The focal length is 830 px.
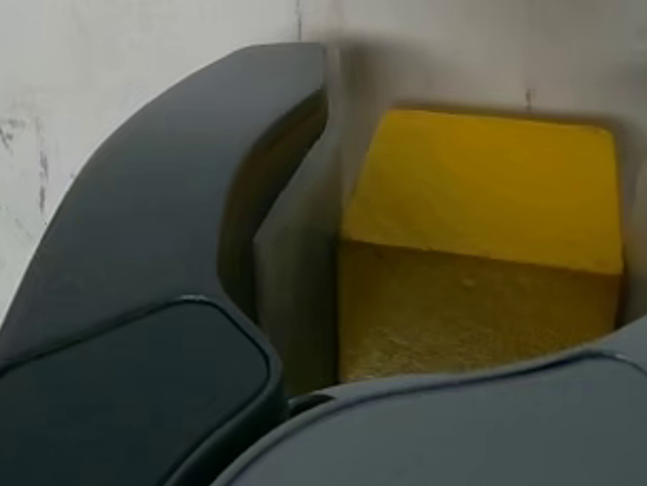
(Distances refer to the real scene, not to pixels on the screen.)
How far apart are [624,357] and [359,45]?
101 millimetres

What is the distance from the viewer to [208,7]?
0.516ft

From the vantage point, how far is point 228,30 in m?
0.159

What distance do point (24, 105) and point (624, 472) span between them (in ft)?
0.491

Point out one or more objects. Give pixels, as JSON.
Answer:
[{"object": "yellow cube", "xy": [482, 245]}]

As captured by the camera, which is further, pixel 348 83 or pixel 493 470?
pixel 348 83

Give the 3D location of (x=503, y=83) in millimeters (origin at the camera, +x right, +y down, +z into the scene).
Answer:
(34, -30, 156)

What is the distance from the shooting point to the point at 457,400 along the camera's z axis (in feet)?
0.221

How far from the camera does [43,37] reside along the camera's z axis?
16.6 centimetres

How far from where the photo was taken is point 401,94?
16.1cm

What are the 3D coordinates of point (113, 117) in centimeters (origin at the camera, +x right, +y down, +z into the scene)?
(-4.5, -2.7, 17.4)

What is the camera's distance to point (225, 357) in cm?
7.4

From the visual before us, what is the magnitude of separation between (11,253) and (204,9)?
0.261 feet

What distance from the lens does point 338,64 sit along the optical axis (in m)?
0.159

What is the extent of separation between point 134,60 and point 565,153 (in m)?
0.086

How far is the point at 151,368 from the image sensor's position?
74 millimetres
